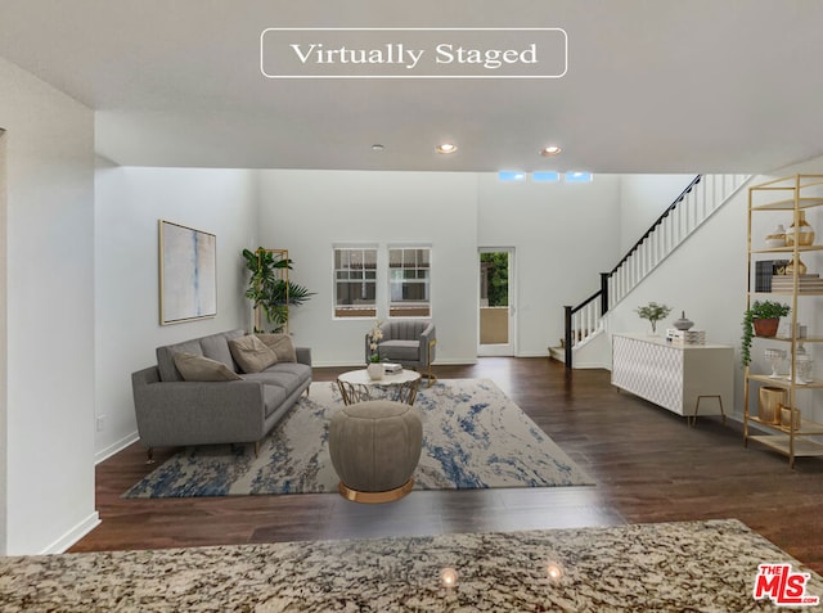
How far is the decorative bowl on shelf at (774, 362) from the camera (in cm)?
372.7
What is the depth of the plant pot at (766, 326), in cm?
371.5
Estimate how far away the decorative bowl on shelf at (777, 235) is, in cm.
372.7
